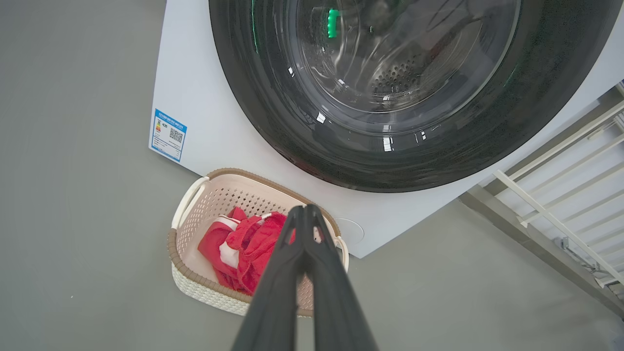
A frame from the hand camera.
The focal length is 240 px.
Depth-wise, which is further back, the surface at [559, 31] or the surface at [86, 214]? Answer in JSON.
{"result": "surface at [86, 214]"}

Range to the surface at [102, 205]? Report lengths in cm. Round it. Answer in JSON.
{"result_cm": 42}

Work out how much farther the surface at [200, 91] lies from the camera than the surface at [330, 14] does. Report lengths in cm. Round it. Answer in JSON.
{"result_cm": 8}

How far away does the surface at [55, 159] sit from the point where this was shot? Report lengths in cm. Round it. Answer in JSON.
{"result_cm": 42}

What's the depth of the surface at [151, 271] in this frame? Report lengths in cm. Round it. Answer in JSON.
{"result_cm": 39}

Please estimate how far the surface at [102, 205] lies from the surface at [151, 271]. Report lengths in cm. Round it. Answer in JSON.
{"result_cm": 15}

